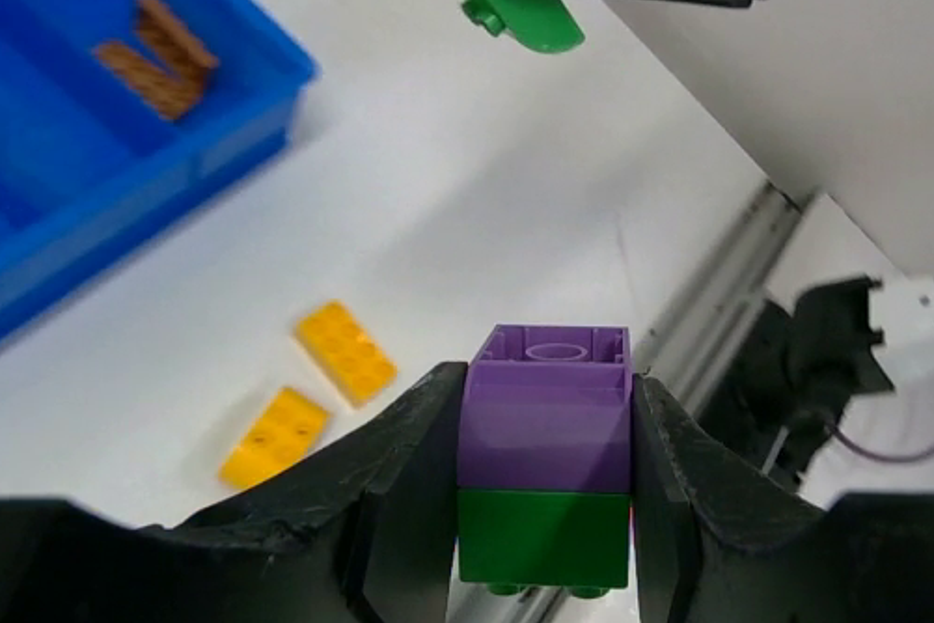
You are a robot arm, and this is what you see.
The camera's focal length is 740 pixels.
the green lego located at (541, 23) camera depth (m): 0.235
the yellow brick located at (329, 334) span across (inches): 1.3
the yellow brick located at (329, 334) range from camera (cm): 45.7
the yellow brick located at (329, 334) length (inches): 2.5
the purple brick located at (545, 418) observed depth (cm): 13.3
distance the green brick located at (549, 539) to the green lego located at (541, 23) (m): 0.167
